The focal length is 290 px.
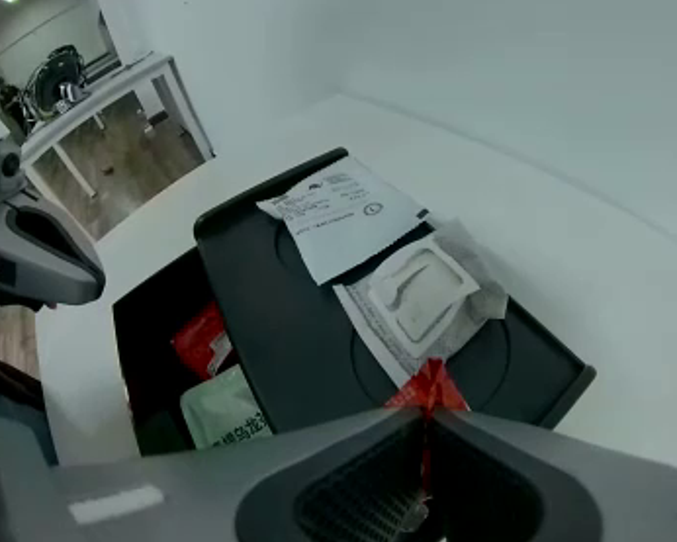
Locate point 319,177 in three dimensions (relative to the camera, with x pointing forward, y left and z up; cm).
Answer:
(22.3, 1.6, 7.0)

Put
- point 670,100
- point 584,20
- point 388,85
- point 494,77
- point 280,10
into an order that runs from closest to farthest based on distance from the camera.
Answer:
point 670,100
point 584,20
point 494,77
point 388,85
point 280,10

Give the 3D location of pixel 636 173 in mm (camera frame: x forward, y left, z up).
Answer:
(190, -295, 104)

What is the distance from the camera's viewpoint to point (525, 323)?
0.127 m

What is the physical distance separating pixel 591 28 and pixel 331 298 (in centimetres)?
32.4

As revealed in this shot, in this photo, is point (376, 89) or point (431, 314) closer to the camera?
point (431, 314)

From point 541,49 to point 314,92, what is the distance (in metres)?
0.489

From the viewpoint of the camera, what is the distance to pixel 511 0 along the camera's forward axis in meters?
0.198

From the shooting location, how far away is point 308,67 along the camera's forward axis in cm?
55.6

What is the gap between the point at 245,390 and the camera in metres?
0.202

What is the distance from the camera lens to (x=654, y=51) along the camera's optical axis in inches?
4.63

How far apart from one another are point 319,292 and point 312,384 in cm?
5.2

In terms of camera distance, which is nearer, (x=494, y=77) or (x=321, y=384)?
(x=321, y=384)

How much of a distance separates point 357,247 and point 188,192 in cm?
33.6

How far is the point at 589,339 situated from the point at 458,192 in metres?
0.200

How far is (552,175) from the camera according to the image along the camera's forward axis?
10.97 inches

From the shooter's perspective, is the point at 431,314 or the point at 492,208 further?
the point at 492,208

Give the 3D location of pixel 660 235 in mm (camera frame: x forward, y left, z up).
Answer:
(194, -341, 39)

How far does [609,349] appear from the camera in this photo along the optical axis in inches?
6.46

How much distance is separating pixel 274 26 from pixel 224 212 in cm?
58.8

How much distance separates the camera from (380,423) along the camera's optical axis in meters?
0.095

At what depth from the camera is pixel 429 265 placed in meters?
0.140

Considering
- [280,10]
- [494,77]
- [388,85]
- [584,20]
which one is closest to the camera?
[584,20]
